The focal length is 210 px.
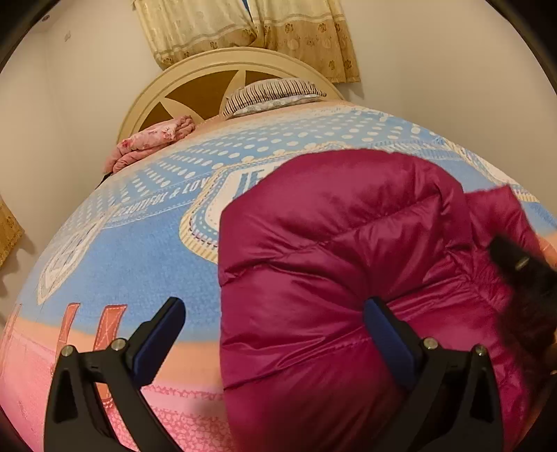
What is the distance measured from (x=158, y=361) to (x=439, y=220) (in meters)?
0.177

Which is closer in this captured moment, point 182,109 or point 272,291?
point 272,291

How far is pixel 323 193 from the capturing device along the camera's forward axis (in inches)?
4.72

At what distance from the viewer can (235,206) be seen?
144 millimetres

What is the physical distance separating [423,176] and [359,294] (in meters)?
0.091

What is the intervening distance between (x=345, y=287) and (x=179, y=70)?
5.563 feet

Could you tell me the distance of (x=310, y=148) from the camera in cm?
44.3

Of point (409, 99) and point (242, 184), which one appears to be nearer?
point (242, 184)

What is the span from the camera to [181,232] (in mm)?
306

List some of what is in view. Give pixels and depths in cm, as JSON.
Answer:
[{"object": "bed", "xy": [122, 250], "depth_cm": 30.9}]

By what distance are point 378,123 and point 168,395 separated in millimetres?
773

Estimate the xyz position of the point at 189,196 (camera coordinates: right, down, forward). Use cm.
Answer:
(-16.1, -8.0, 39.5)

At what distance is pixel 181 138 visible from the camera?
1017mm

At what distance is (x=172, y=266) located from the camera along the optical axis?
253 mm

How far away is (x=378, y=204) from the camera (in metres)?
0.113

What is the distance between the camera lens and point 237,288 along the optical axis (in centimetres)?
12.3

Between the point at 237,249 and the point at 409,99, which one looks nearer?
the point at 237,249

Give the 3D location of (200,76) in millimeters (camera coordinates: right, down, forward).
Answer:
(-498, -1132, 1124)
